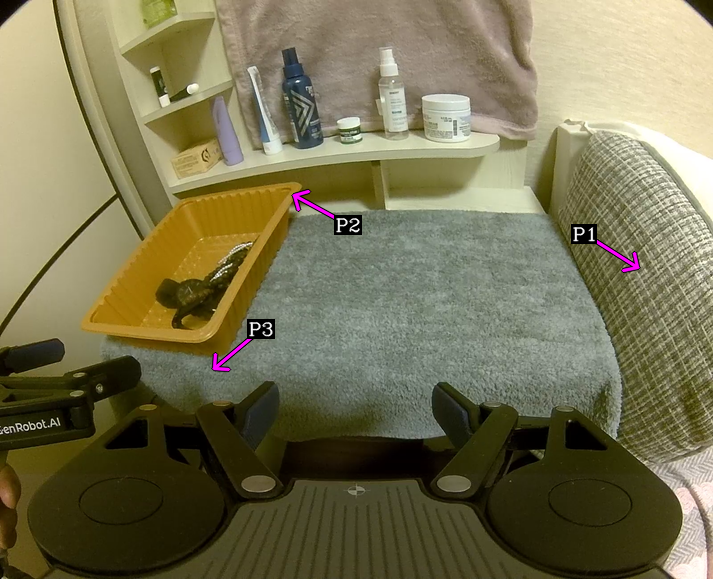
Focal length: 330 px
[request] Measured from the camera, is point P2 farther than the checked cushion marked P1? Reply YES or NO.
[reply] YES
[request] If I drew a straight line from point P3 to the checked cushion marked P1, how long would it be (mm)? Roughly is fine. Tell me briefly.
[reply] Roughly 432 mm.
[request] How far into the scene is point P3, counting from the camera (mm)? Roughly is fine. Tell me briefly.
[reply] 311 mm, roughly.
